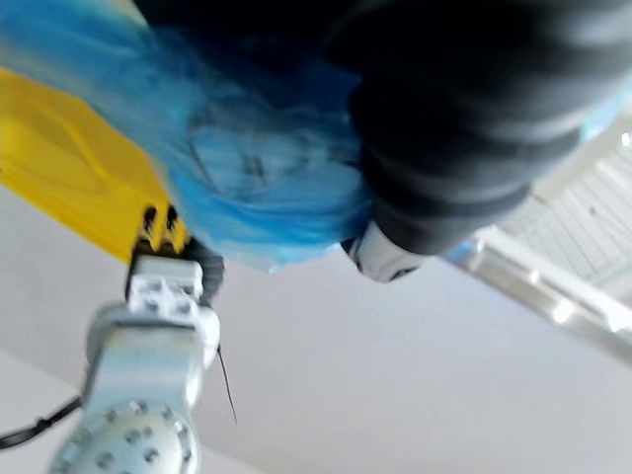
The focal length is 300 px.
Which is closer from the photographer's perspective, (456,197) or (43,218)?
(456,197)

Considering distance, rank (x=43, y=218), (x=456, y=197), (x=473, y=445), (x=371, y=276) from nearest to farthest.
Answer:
(x=456, y=197), (x=371, y=276), (x=43, y=218), (x=473, y=445)

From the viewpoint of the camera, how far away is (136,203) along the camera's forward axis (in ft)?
1.076

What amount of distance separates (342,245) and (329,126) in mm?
47

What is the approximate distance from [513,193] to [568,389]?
521 mm

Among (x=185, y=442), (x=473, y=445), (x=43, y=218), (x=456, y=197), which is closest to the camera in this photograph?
(x=456, y=197)

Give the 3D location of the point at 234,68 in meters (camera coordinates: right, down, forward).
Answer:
(-0.022, -0.043, 0.073)

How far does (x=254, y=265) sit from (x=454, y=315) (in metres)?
0.325

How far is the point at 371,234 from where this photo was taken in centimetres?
9.3

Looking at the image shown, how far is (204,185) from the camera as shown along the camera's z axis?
0.098 meters

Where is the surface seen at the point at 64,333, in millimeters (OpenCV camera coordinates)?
(-583, 196, 662)

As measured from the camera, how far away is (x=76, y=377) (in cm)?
81.0

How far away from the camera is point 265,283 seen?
0.424m

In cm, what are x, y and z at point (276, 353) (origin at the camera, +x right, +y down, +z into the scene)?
(-8.6, 18.6, 51.5)

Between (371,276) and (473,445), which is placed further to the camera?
(473,445)

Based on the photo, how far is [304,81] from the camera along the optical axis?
73mm

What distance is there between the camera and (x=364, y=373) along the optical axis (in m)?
0.488

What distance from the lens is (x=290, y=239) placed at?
4.37 inches

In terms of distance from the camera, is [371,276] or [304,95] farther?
[371,276]

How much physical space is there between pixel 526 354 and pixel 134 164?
0.507m

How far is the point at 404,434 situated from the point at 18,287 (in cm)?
81.9

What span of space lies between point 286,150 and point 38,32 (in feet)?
0.205

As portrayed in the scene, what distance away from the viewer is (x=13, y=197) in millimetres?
433
